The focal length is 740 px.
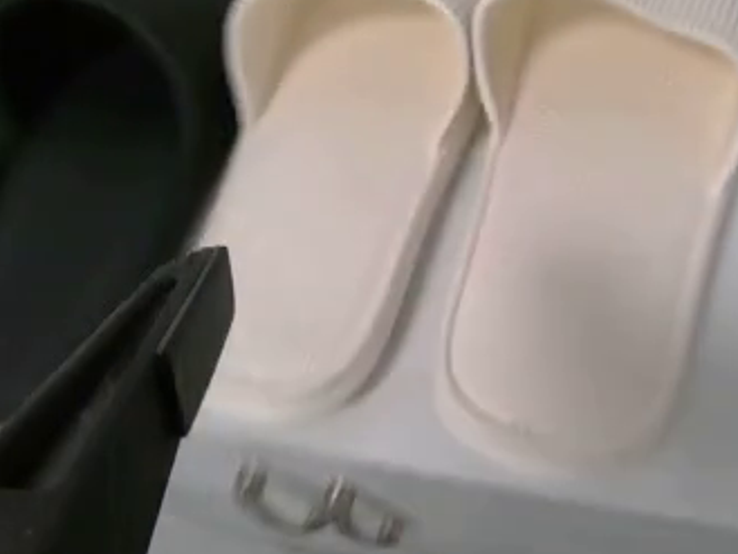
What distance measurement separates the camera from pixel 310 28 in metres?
0.334

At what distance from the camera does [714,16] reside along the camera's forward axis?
271 millimetres

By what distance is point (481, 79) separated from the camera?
0.285 m

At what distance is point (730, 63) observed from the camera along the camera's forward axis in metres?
0.288
